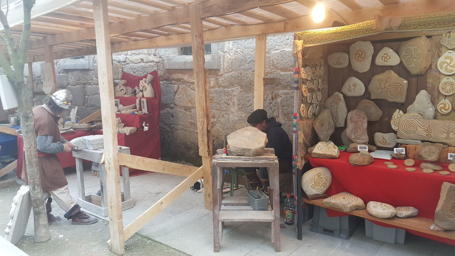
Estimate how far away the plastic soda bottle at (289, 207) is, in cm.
389.6
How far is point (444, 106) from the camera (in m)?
3.43
